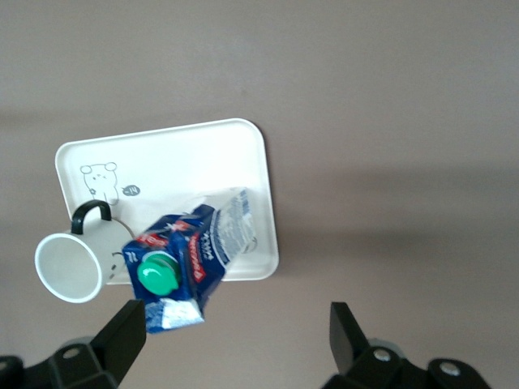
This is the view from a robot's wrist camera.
Q1. In a mirrored, selfie-style preview of this shot, which way from the white cup is the green cap at x=159, y=275: left or right?
A1. Left

Q2. If the frame were rotated by two half-turns, where would the white cup sit relative to the green cap at x=159, y=275, left or right?
A2. Left

